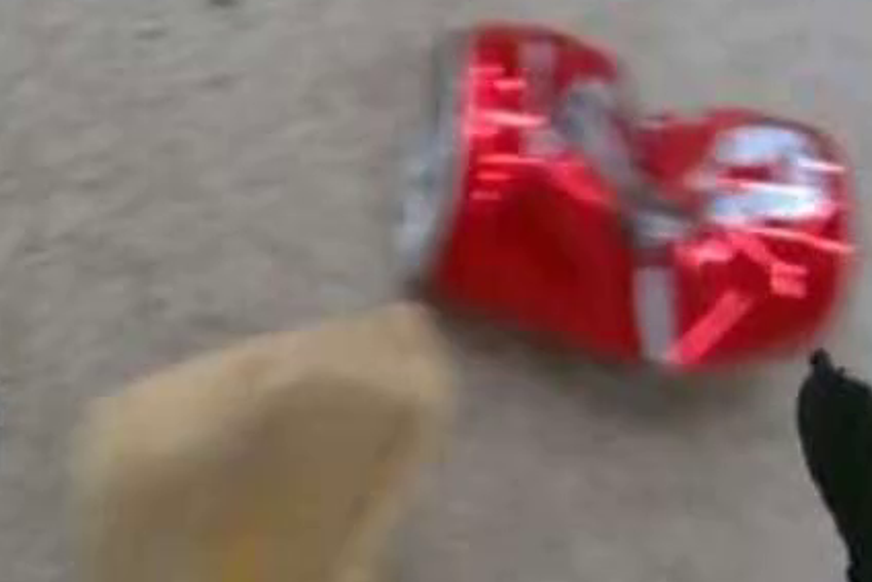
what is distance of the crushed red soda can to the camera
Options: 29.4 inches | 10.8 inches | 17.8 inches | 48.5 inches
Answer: 10.8 inches
